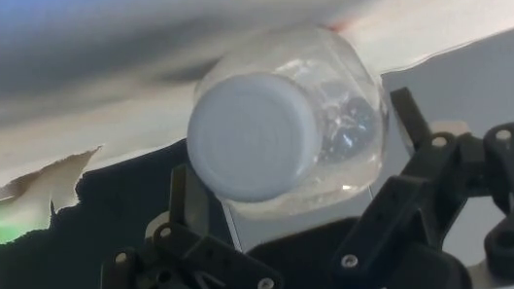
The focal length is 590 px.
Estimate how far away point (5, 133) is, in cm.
23.8
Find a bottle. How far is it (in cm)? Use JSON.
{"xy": [289, 124], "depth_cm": 14.0}
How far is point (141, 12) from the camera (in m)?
0.121
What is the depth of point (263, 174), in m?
0.143
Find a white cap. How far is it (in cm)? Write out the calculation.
Pixel: (254, 143)
Opposite edges: (190, 158), (314, 117)
Apparent span = √((314 − 190)² + (158 − 117)²) = 131 px
Physical span ≈ 3.2 cm
Distance = focal length × physical span / apparent span = 590 × 3.2 / 131 = 14.4 cm
